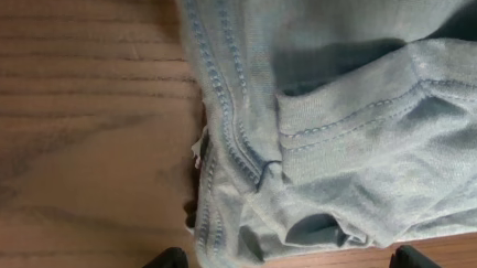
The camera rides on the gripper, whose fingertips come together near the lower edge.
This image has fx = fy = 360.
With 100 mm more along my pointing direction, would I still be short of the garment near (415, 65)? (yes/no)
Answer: no
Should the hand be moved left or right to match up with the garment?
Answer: I'd say right.
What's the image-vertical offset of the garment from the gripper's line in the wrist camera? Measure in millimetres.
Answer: 37 mm up.
